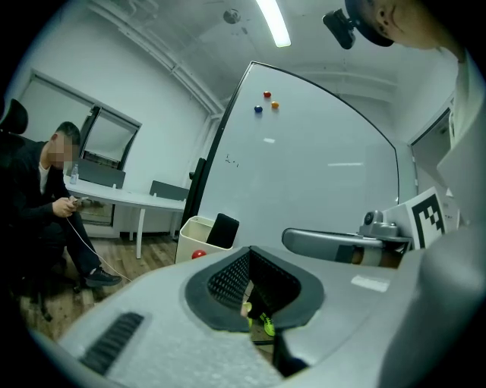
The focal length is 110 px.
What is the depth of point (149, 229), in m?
1.69
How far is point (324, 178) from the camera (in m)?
0.35
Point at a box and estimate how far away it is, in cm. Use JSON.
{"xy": [195, 230], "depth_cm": 26.7}
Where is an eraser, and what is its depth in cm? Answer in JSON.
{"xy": [224, 230], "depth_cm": 24.0}
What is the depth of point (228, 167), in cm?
33.4
